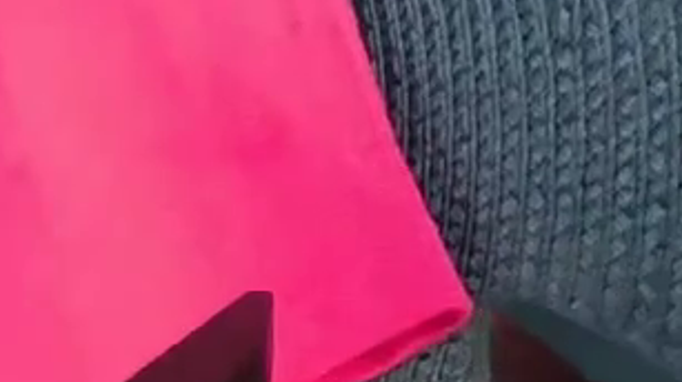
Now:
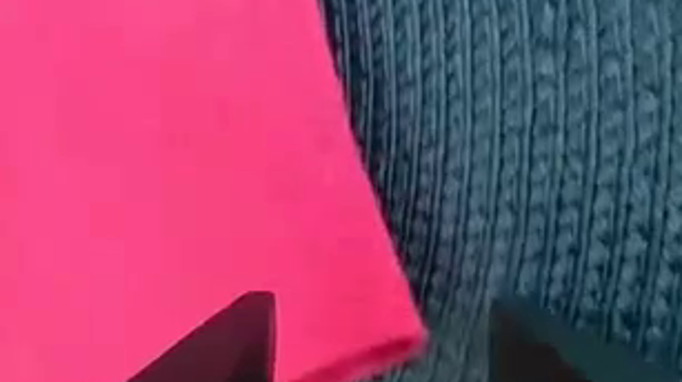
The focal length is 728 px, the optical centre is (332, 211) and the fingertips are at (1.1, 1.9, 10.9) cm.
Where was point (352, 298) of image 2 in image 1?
[399, 280]
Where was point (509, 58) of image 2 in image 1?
[531, 58]
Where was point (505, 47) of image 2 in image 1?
[527, 48]
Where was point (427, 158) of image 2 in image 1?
[461, 151]
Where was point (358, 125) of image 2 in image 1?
[396, 126]
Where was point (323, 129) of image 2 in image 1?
[364, 133]
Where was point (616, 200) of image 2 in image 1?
[636, 176]
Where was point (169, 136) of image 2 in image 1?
[214, 150]
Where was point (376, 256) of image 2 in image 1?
[421, 239]
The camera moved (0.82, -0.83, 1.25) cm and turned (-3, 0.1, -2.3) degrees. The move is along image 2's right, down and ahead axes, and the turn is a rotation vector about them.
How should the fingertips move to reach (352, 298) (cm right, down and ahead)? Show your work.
In image 1: (399, 280)
Lens distortion: small
With the camera's turn undone = (399, 280) rotated by (3, -0.1, 2.3) degrees = (395, 244)
Disparity in y = 244 − 298 = -54 px
Pixels from centre = 244 − 211 = 33 px
Depth = (focal length × move down − pixels from centre × move ahead) ÷ disparity = (728 × (-0.83) − 33 × 1.25) ÷ (-54) = (-604.24 − 41.25) ÷ (-54) = -645.49 ÷ (-54) = 12.0 cm
Right of the camera = (x − centre x) × depth ÷ focal length = (352 − 332) × 12.0 ÷ 728 = 0.3 cm
Down from the camera = (y − centre y) × depth ÷ focal length = (298 − 211) × 12.0 ÷ 728 = 1.4 cm
From the fingertips = (right, down, depth) − fingertips = (0.3, 1.4, 12.0) − (1.1, 1.9, 10.9) = (-0.8, -0.5, 1.1) cm
Would closing now pinch that exact spot? maybe
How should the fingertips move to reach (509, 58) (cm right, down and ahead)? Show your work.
In image 1: (531, 58)
Lens distortion: small
With the camera's turn undone = (531, 58) rotated by (3, -0.1, 2.3) degrees = (539, 26)
Disparity in y = 26 − 58 = -32 px
Pixels from centre = 26 − 211 = -185 px
Depth = (focal length × move down − pixels from centre × move ahead) ÷ disparity = (728 × (-0.83) − (-185) × 1.25) ÷ (-32) = (-604.24 − (-231.25)) ÷ (-32) = -372.99 ÷ (-32) = 11.7 cm
Right of the camera = (x − centre x) × depth ÷ focal length = (509 − 332) × 11.7 ÷ 728 = 2.8 cm
Down from the camera = (y − centre y) × depth ÷ focal length = (58 − 211) × 11.7 ÷ 728 = -2.5 cm
From the fingertips = (right, down, depth) − fingertips = (2.8, -2.5, 11.7) − (1.1, 1.9, 10.9) = (1.7, -4.4, 0.8) cm
Would closing now pinch that exact spot? no
